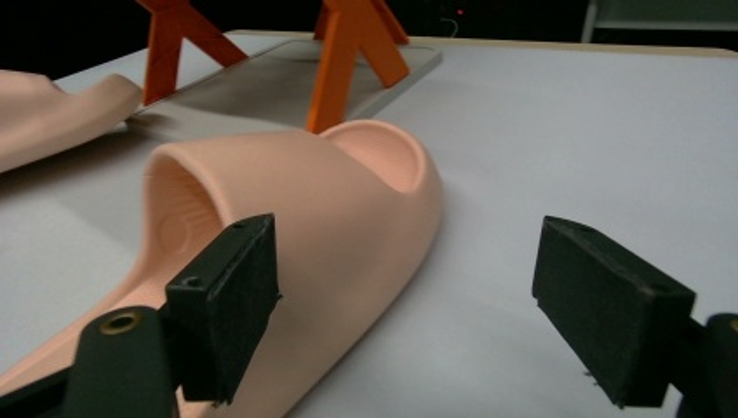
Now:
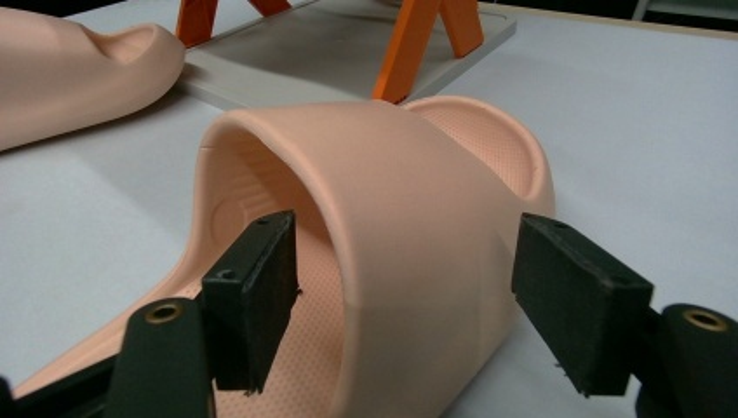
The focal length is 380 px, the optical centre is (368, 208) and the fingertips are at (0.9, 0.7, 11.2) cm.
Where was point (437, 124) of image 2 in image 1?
[345, 145]
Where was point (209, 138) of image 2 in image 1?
[149, 168]
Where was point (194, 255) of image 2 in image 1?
[142, 265]
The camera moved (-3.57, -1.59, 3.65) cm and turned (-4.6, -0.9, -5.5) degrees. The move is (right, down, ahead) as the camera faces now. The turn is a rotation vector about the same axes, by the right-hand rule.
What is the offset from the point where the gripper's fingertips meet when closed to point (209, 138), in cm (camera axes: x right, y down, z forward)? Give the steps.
In image 1: (149, 168)
Lens distortion: small
Corrected for the turn = (149, 168) rotated by (4.6, 0.9, 5.5) degrees = (160, 117)
Shift in x = 160 − 209 = -49 px
Pixels from centre = 160 − 368 = -208 px
Depth = (focal length × move right − pixels from centre × move ahead) / shift = (380 × (-3.57) − (-208) × 3.65) / (-49) = (-1356.6 − (-759.2)) / (-49) = -597.4 / (-49) = 12.2 cm
Right of the camera = (x − centre x) × depth / focal length = (209 − 368) × 12.2 / 380 = -5.1 cm
Down from the camera = (y − centre y) × depth / focal length = (138 − 208) × 12.2 / 380 = -2.2 cm
From the fingertips = (right, down, depth) − fingertips = (-5.1, -2.2, 12.2) − (0.9, 0.7, 11.2) = (-6.0, -2.9, 1.0) cm
Between the fingers? no
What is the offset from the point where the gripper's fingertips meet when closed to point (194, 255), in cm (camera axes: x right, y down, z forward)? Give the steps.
In image 1: (142, 265)
Lens distortion: small
Corrected for the turn = (142, 265) rotated by (4.6, 0.9, 5.5) degrees = (149, 213)
Shift in x = 149 − 194 = -45 px
Pixels from centre = 149 − 368 = -219 px
Depth = (focal length × move right − pixels from centre × move ahead) / shift = (380 × (-3.57) − (-219) × 3.65) / (-45) = (-1356.6 − (-799.35)) / (-45) = -557.25 / (-45) = 12.4 cm
Right of the camera = (x − centre x) × depth / focal length = (194 − 368) × 12.4 / 380 = -5.7 cm
Down from the camera = (y − centre y) × depth / focal length = (255 − 208) × 12.4 / 380 = 1.5 cm
From the fingertips = (right, down, depth) − fingertips = (-5.7, 1.5, 12.4) − (0.9, 0.7, 11.2) = (-6.6, 0.8, 1.2) cm
Between the fingers? no
